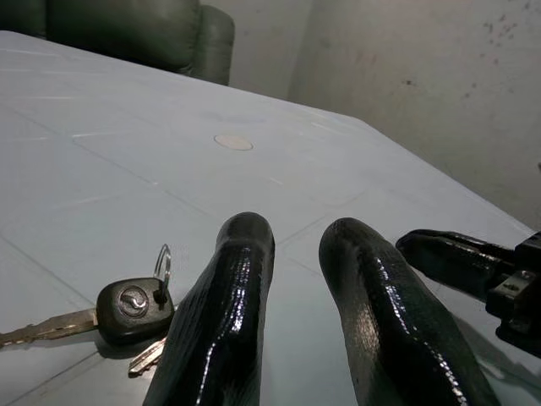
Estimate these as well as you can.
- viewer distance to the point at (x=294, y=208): 316 millimetres
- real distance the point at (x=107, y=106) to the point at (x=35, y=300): 333 millimetres
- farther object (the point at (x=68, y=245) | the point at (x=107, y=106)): The point at (x=107, y=106)
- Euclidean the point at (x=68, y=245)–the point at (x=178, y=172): 136 millimetres
